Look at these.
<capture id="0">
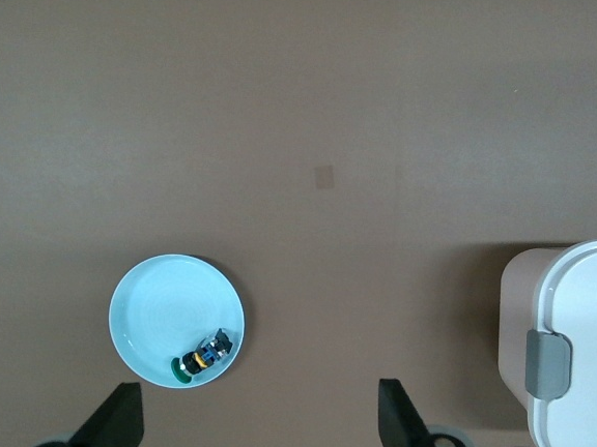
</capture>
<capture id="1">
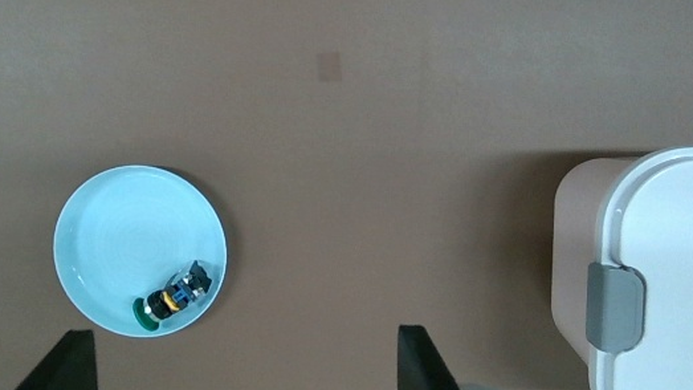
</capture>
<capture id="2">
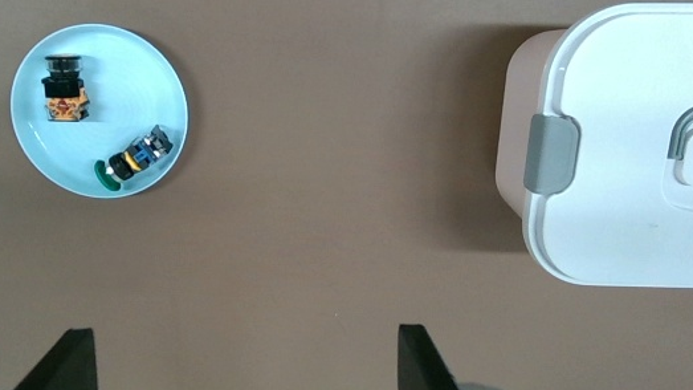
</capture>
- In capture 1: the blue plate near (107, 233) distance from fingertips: 0.428 m
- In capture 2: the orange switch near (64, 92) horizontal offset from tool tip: left 0.210 m
